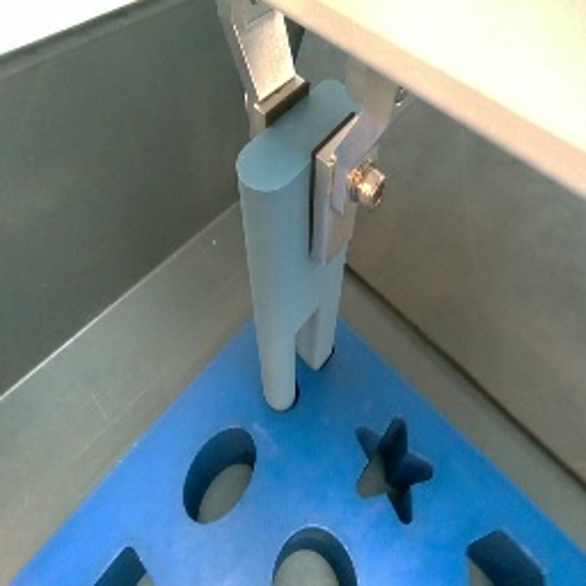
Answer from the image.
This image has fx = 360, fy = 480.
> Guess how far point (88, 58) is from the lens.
Maybe 24.2 cm.
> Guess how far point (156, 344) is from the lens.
Maybe 29.4 cm.
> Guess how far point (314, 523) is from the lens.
Maybe 19.0 cm.
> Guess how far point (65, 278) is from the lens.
Maybe 27.7 cm.
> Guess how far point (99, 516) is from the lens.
Maybe 18.8 cm.
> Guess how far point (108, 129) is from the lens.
Maybe 26.6 cm.
